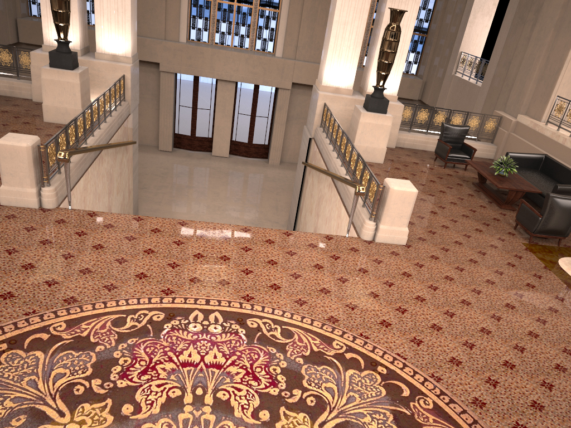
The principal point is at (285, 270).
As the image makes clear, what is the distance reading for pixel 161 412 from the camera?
370 centimetres

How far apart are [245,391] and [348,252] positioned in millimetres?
2936

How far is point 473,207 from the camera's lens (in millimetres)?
8699

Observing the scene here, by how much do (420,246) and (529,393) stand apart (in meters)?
2.85

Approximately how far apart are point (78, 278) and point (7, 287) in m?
0.64

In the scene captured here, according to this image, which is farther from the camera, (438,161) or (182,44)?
(182,44)

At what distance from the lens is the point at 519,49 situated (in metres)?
11.9

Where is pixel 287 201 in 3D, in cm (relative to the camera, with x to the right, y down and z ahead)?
(6, -217, 1547)

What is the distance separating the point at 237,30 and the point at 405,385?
15632 millimetres

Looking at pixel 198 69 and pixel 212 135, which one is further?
pixel 212 135

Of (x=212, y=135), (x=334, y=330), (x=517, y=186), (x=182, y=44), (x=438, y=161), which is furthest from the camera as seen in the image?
(x=212, y=135)

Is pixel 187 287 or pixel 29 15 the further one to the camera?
pixel 29 15

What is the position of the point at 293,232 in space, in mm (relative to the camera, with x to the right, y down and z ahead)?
(111, -523, 6717)

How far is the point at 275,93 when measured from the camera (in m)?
17.5

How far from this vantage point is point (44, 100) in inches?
354

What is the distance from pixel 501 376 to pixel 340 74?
807 centimetres

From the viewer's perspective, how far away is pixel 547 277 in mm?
6701

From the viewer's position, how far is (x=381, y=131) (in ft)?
32.2

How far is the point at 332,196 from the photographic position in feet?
28.4

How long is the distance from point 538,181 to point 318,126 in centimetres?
465

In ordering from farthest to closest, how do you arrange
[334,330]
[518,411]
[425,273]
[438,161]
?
[438,161], [425,273], [334,330], [518,411]

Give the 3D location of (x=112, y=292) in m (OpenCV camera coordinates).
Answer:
(-1.72, 0.22, 4.90)

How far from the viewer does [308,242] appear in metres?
6.51
